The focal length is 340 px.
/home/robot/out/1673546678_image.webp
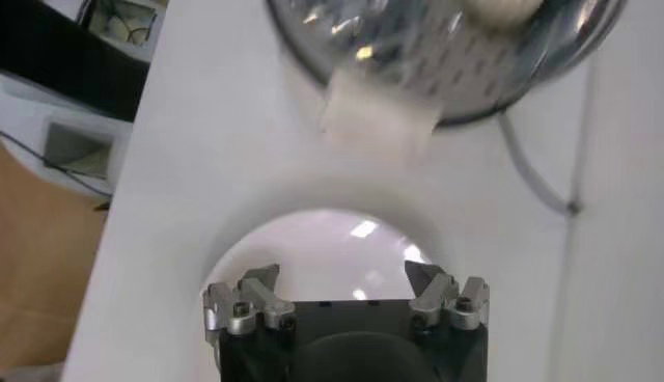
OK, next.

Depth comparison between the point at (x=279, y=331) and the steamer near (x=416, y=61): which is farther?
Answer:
The steamer near (x=416, y=61)
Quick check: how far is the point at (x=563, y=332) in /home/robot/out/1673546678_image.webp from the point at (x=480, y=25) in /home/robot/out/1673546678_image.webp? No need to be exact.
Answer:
Around 41 centimetres
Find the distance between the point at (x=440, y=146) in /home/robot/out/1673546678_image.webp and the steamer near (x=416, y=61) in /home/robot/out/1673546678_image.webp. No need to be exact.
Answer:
Around 18 centimetres
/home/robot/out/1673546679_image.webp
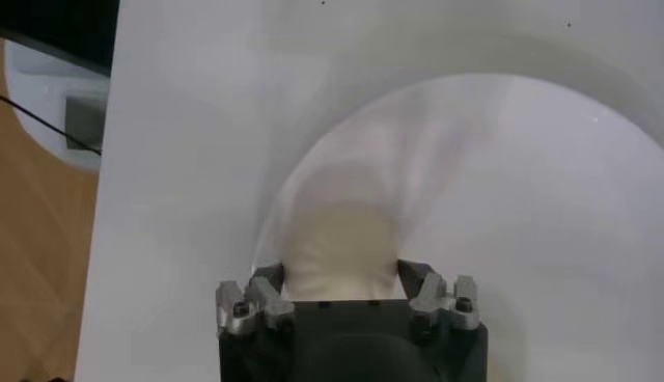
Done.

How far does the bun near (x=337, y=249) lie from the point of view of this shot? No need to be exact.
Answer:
Around 25 centimetres
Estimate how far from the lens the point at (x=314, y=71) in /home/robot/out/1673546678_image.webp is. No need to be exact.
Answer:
Around 29 centimetres
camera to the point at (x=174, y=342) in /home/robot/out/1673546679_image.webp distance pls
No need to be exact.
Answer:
Around 26 centimetres
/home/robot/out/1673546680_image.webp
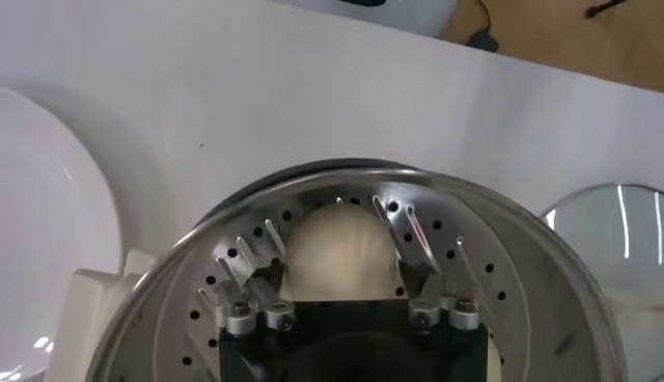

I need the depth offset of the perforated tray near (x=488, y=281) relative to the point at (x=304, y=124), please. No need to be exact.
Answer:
Around -12 centimetres
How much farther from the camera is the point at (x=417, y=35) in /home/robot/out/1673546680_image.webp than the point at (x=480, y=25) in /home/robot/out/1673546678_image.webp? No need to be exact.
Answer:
5 centimetres
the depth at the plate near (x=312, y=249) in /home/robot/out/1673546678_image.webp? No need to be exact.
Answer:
Around 42 centimetres
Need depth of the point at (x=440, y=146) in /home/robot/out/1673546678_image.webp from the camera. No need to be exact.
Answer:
Around 47 centimetres
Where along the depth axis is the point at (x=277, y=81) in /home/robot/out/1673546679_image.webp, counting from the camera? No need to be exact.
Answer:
Around 26 centimetres
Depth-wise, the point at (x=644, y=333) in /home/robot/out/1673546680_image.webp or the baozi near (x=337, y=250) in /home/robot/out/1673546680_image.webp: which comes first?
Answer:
The baozi near (x=337, y=250) in /home/robot/out/1673546680_image.webp
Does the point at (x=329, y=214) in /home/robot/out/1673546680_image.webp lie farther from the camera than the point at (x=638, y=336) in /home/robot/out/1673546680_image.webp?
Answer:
No
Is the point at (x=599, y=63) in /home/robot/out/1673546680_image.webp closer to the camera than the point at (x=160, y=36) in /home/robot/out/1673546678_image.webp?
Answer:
No
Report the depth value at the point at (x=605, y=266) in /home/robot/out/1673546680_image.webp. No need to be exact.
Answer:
Around 43 centimetres
